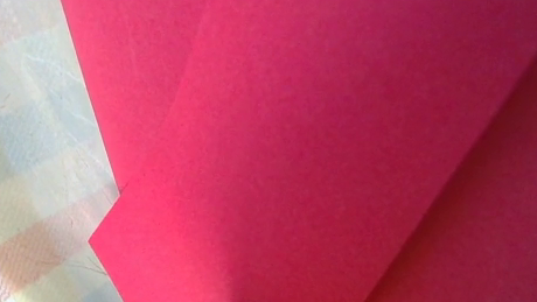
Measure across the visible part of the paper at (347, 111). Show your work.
Physical size ≈ 3.4 cm
Endpoints: (205, 14), (446, 180)
Size in pixels = √((446 - 205)² + (180 - 14)²) = 293 px
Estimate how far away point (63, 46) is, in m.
0.084
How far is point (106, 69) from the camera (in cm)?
7.7
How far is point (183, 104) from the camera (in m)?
0.068
